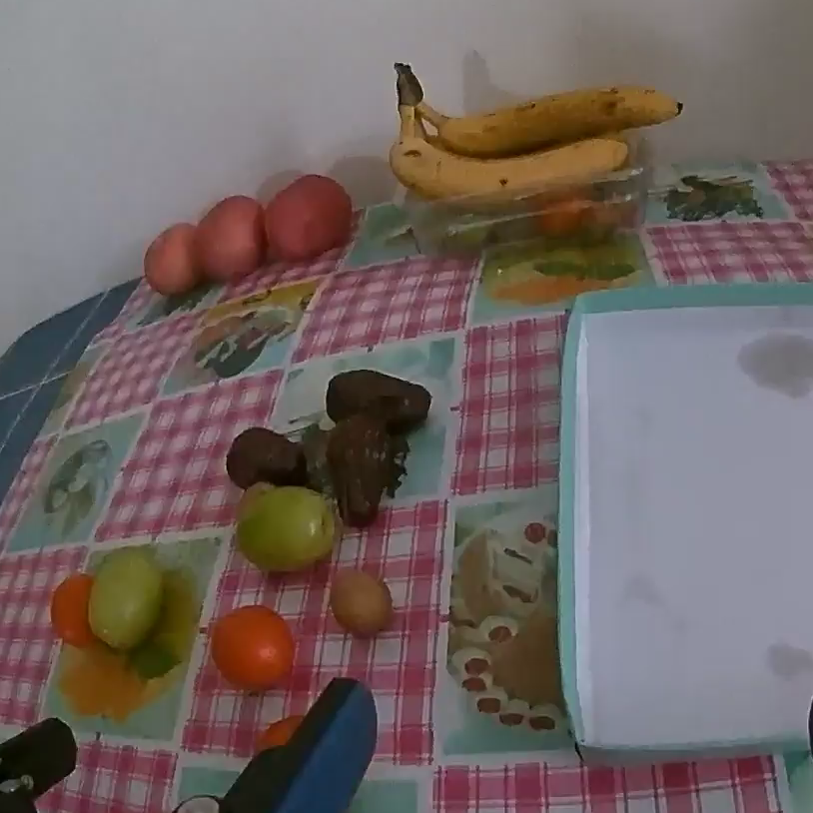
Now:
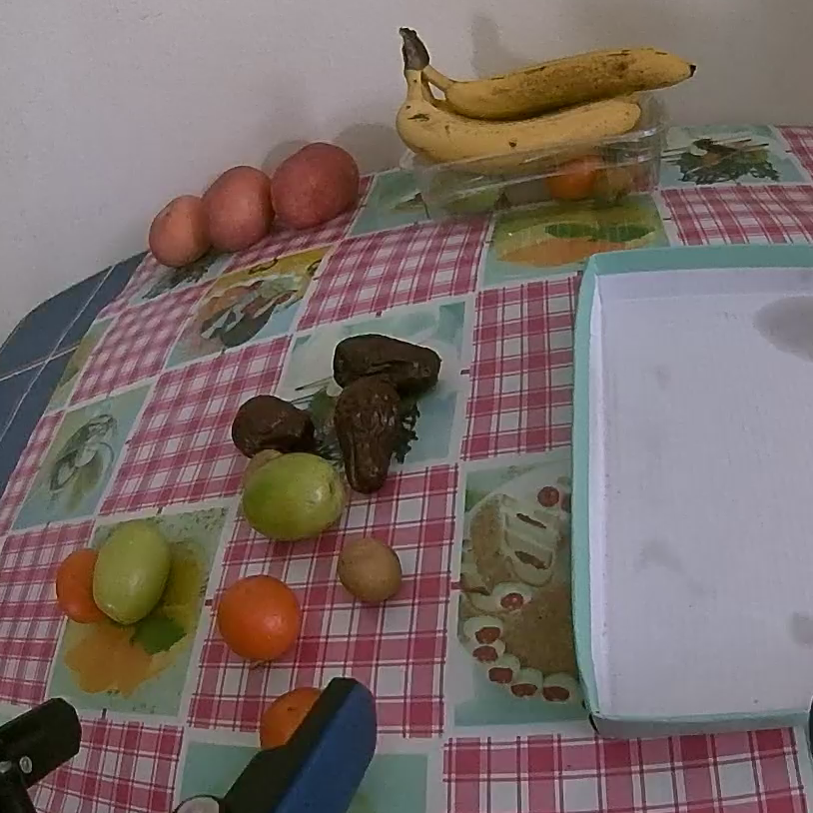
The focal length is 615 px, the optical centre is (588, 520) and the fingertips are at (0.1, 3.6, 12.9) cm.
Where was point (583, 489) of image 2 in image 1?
[569, 524]
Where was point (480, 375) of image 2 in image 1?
[469, 411]
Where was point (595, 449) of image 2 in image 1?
[581, 485]
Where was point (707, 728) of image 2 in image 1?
[689, 756]
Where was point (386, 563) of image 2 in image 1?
[376, 595]
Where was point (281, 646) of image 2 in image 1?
[274, 675]
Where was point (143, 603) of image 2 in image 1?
[137, 630]
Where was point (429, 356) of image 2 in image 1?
[420, 392]
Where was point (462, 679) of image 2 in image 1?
[451, 709]
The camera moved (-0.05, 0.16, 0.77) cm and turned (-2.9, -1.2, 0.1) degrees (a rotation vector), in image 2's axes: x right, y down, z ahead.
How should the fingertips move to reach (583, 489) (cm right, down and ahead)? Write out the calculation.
Same point in image 1: (569, 524)
Lens distortion: small
Without the rotation = (569, 524) rotated by (2.9, 1.2, -0.1) degrees = (582, 493)
Parallax in y = 493 - 489 = 4 px, too small to triangulate
Estimated depth: about 22.0 cm
Right of the camera = (x - centre x) * depth / focal length = (583 - 588) * 22.0 / 615 = -0.2 cm
Down from the camera = (y - centre y) * depth / focal length = (489 - 520) * 22.0 / 615 = -1.1 cm
From the fingertips = (right, down, depth) - fingertips = (-0.2, -1.1, 22.0) - (0.1, 3.6, 12.9) = (-0.3, -4.7, 9.1) cm
Would the fingertips close on that exact spot? no
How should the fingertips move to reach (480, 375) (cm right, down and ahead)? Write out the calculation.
Same point in image 1: (469, 411)
Lens distortion: small
Without the rotation = (469, 411) rotated by (2.9, 1.2, -0.1) degrees = (481, 379)
Parallax in y = 379 - 375 = 4 px, too small to triangulate
Estimated depth: about 30.7 cm
Right of the camera: about -5.6 cm
Down from the camera: about -7.5 cm
From the fingertips = (right, down, depth) - fingertips = (-5.6, -7.5, 30.7) - (0.1, 3.6, 12.9) = (-5.7, -11.1, 17.8) cm
Would the fingertips close on that exact spot? no
